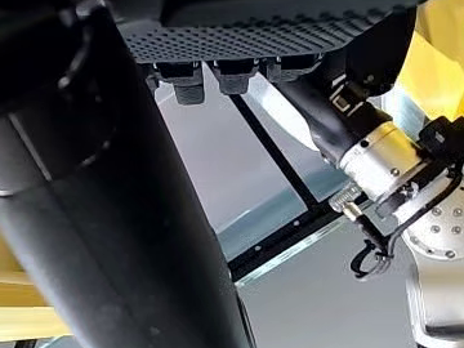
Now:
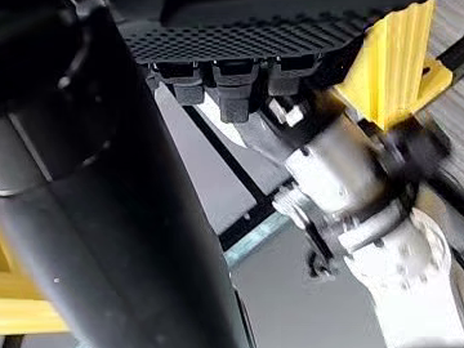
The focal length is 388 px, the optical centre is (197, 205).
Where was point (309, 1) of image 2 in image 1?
on the gripper
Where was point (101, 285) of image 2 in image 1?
on the gripper
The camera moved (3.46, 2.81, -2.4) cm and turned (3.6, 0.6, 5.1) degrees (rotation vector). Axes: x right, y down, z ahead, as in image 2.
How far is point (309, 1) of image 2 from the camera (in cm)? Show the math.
Match in image 1: it moves with the camera, so can't triangulate
Depth by eye ≈ 5.5 cm
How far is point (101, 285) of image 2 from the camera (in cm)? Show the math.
Match in image 1: it moves with the camera, so can't triangulate
Depth by eye ≈ 6.3 cm
